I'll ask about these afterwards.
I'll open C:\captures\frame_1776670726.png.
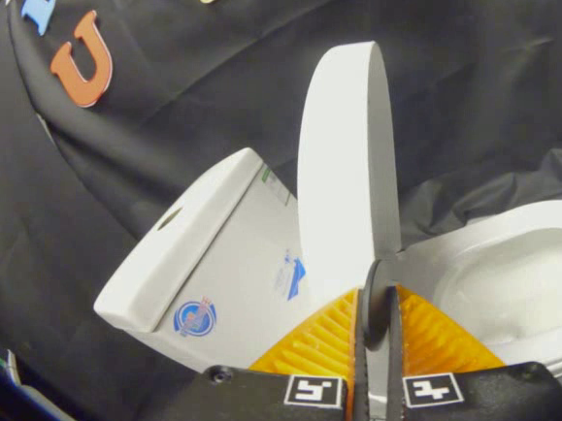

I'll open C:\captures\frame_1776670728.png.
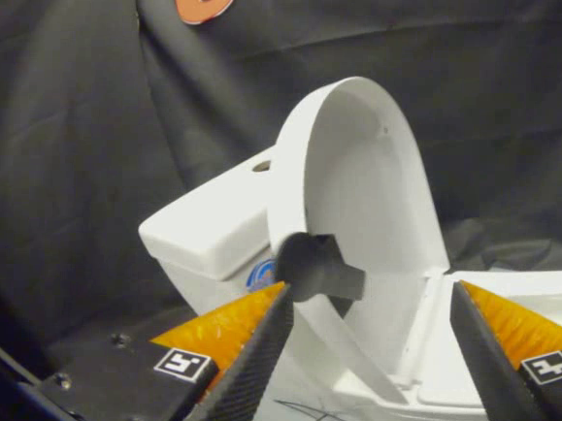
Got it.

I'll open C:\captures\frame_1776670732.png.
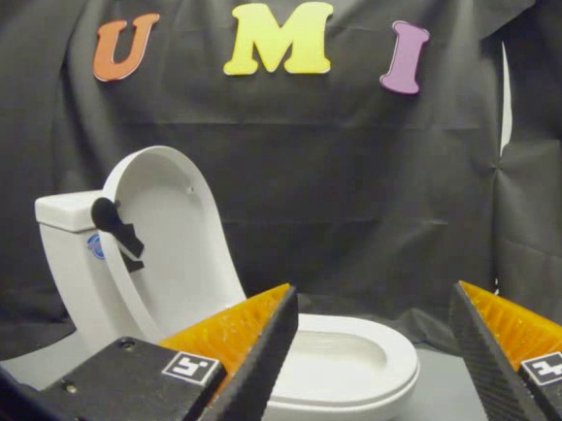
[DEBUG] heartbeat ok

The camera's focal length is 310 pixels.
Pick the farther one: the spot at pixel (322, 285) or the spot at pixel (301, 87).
the spot at pixel (322, 285)
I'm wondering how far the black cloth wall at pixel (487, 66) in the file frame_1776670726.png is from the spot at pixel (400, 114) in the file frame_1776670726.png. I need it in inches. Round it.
~13 inches
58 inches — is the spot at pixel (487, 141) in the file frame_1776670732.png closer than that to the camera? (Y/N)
Y
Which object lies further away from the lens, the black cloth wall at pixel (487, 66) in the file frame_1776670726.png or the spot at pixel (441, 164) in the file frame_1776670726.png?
the spot at pixel (441, 164) in the file frame_1776670726.png
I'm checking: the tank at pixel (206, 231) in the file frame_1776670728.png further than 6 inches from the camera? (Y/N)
Y
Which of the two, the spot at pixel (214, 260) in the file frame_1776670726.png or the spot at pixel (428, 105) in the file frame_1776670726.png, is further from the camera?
the spot at pixel (428, 105) in the file frame_1776670726.png
